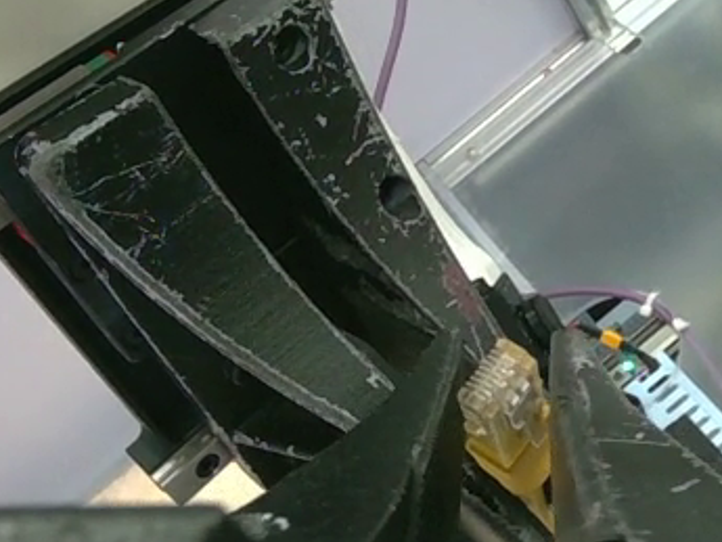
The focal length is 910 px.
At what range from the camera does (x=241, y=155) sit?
166mm

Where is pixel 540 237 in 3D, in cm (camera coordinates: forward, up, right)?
(72.7, 2.7, 14.8)

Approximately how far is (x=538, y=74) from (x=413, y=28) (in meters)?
0.134

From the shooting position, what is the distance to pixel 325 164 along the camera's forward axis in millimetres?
163

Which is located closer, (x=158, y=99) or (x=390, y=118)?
(x=158, y=99)

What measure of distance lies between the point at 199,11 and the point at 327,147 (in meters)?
0.032

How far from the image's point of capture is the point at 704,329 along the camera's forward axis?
1.953ft

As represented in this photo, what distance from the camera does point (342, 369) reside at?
160 millimetres

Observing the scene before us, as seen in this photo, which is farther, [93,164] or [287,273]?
[287,273]

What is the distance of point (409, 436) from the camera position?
10.6cm

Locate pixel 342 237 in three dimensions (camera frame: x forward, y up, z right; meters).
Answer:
(0.168, 0.006, -0.003)

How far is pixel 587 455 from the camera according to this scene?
9.5 cm

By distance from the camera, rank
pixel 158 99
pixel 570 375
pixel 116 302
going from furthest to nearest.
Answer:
1. pixel 116 302
2. pixel 158 99
3. pixel 570 375

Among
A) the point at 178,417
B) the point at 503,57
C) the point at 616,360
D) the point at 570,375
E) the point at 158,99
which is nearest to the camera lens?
the point at 570,375

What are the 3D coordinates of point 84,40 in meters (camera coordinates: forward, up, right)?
(0.162, 0.040, -0.046)

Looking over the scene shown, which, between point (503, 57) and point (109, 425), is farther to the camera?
point (109, 425)

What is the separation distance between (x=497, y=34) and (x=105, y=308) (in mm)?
691

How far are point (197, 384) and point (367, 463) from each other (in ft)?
0.303

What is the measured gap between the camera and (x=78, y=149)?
0.145 m

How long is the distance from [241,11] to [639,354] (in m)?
0.513

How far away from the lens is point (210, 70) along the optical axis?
160 mm

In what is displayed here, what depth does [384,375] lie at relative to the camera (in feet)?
0.541

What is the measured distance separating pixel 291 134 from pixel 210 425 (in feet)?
0.215
